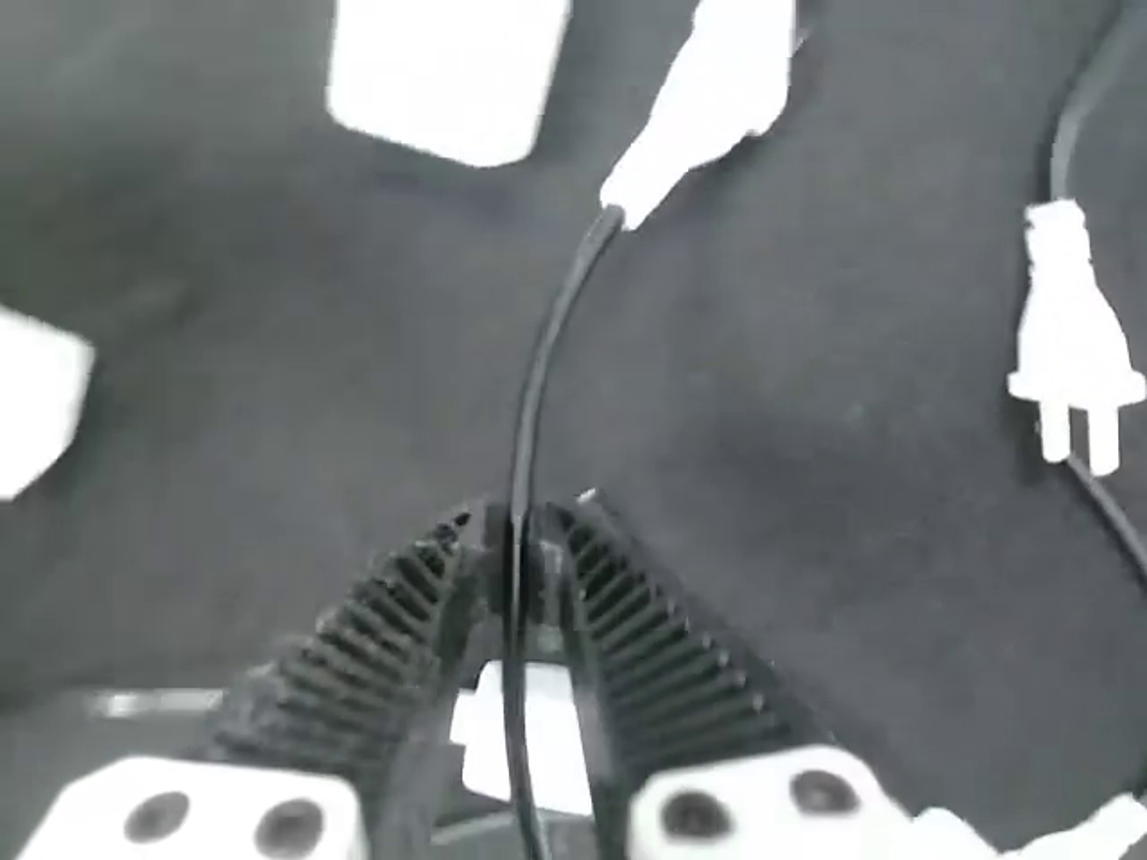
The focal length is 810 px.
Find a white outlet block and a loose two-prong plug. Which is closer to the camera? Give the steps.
White outlet block: pixel (450, 70), depth ≈ 13.9 cm
Loose two-prong plug: pixel (1078, 359), depth ≈ 16.5 cm
Comparison: 13.9 < 16.5
Closer: white outlet block
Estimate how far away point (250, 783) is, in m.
0.076
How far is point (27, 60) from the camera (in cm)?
15.4
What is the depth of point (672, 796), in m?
0.074
